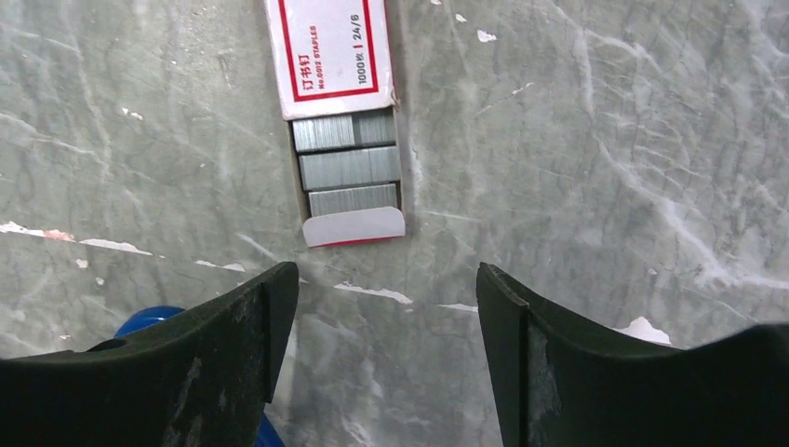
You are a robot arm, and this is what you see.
Prompt: sideways offset the red-and-white box near x=329, y=34 vs gripper
In millimeters, please. Use a full sentence.
Response: The lateral shift required before the jaws line up with the red-and-white box near x=329, y=34 is 17 millimeters to the left.

Prompt: Say the depth of the red-and-white box near x=329, y=34. In millimeters, please. Use a full sentence.
Response: By my estimate, the red-and-white box near x=329, y=34 is 124 millimeters from the camera.

